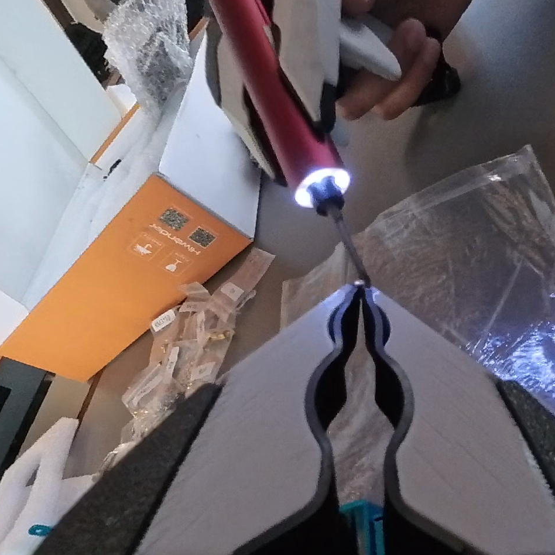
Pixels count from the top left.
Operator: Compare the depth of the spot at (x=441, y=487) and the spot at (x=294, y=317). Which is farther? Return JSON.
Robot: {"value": "spot at (x=294, y=317)"}
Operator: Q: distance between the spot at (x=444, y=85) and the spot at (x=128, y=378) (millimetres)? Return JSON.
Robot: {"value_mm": 359}
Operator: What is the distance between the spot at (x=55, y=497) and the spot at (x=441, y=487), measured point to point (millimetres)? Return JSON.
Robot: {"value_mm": 445}
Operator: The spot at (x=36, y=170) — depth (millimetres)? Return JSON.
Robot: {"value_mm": 644}
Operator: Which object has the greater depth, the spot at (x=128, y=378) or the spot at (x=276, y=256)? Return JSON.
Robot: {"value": "spot at (x=128, y=378)"}
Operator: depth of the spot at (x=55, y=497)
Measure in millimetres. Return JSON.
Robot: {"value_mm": 426}
